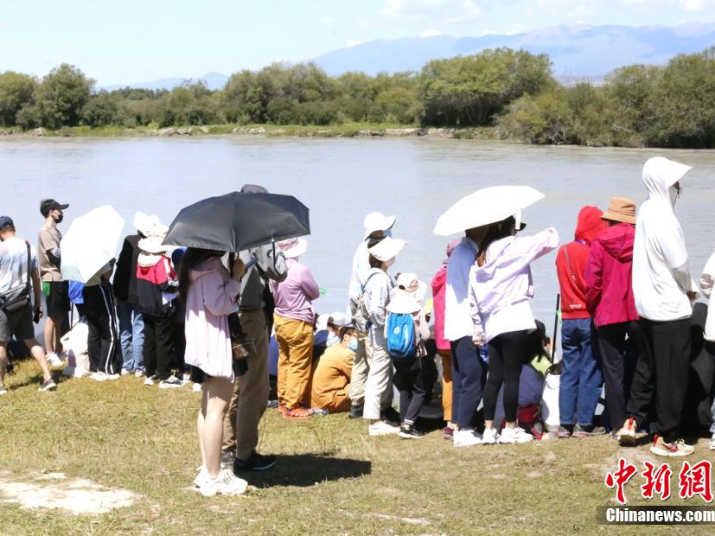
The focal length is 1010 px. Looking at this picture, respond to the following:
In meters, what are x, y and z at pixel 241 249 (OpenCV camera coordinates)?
(-0.57, -0.09, 5.00)

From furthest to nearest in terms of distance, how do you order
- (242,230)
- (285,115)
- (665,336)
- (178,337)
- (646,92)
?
(285,115) > (646,92) > (178,337) > (665,336) > (242,230)

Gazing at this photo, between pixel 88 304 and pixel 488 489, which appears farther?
pixel 88 304

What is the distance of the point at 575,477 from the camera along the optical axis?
5.74 meters

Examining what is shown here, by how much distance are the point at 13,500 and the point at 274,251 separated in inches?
73.7

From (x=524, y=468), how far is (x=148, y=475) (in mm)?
2199

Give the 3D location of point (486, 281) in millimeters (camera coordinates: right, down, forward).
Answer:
(816, 85, 6387)

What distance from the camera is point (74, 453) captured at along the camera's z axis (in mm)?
6687

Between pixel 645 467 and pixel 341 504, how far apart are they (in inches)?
72.7

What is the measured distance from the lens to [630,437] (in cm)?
614

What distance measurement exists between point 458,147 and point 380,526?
36.3m

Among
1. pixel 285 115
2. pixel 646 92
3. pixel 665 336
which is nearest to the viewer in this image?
pixel 665 336

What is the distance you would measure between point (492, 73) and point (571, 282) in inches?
1840

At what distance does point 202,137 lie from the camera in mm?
54961

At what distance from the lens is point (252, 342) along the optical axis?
214 inches

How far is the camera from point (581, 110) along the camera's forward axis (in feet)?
133

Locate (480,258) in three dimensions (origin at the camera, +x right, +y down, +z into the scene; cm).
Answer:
(79, -6, 648)

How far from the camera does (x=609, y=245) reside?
643 centimetres

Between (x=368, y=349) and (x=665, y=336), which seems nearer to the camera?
(x=665, y=336)

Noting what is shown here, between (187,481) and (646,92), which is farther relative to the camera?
(646,92)

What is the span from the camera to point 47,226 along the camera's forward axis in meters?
9.53

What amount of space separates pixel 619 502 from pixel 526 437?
54.3 inches

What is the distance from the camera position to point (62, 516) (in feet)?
15.6
